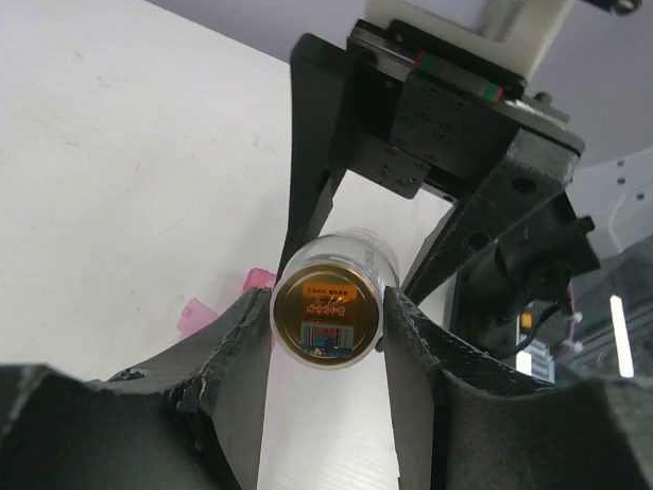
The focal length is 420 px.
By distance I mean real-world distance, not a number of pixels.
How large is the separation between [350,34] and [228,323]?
0.104m

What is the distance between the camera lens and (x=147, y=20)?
1.847 ft

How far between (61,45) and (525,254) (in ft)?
1.830

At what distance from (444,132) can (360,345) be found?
0.271ft

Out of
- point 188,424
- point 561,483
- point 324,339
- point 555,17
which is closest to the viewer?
point 561,483

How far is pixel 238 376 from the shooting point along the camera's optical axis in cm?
9.4

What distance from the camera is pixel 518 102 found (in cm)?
13.6

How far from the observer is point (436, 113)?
145 mm

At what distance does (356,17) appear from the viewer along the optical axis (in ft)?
1.859

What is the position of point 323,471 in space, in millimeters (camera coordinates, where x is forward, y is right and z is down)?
(308, -2, 169)

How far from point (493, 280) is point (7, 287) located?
41.5 cm

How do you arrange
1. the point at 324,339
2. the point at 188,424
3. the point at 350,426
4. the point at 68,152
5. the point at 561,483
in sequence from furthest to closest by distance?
the point at 68,152 > the point at 350,426 > the point at 324,339 > the point at 188,424 > the point at 561,483

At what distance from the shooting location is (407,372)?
0.340 ft

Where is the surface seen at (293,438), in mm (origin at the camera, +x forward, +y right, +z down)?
(316, -25, 148)

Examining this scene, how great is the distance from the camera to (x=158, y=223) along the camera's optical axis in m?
0.390

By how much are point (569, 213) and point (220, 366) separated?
1.082 ft

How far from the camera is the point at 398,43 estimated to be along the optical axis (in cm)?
14.0

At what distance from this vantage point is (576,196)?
0.327 meters

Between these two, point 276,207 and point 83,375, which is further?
point 276,207

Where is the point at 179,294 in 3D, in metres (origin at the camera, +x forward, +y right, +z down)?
(0.356, -0.126, 0.043)

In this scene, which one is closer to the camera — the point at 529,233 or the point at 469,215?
the point at 469,215

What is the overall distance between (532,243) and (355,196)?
20.5 centimetres

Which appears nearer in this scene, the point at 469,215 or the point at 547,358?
the point at 469,215
